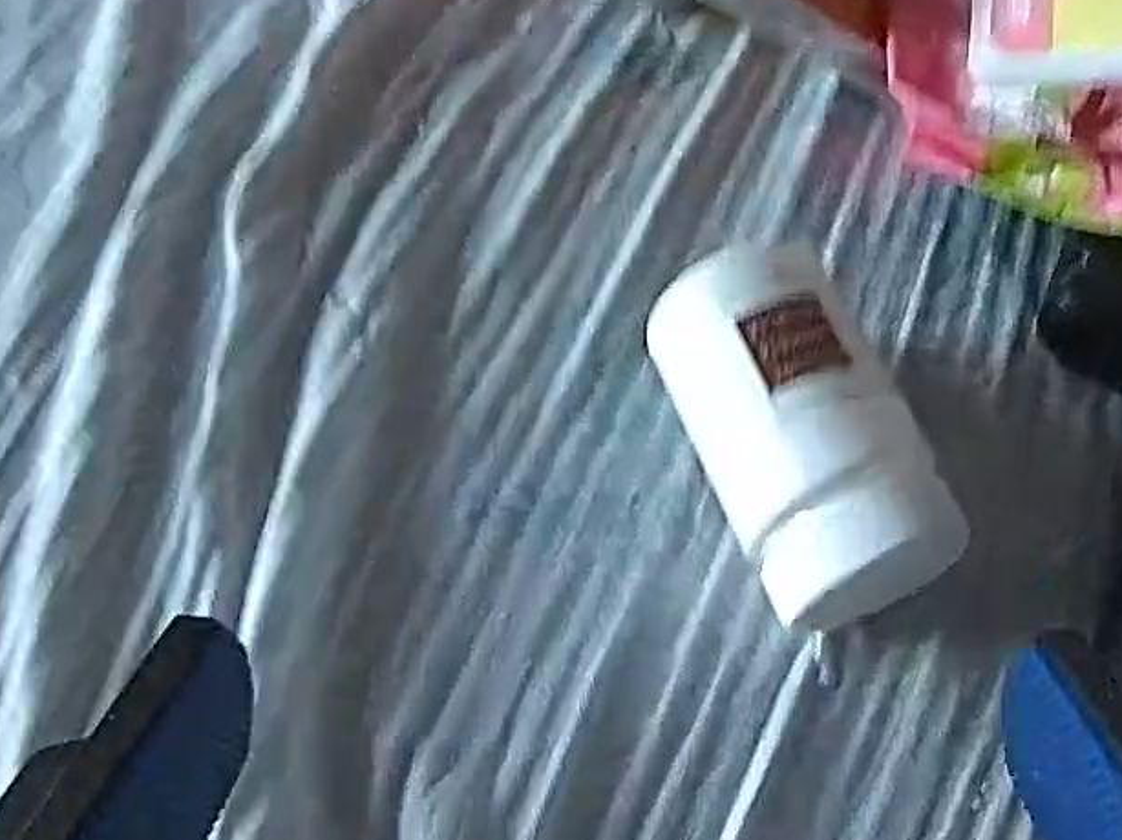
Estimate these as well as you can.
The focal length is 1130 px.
Q: If this photo were placed immediately to the left of another photo, would the grey cloth at (183,271) be closer to the join than to this photo's outer edge?
A: no
Q: Hit the grey cloth at (183,271) from its right side, as seen in the image: would it move toward the picture's middle?
A: no
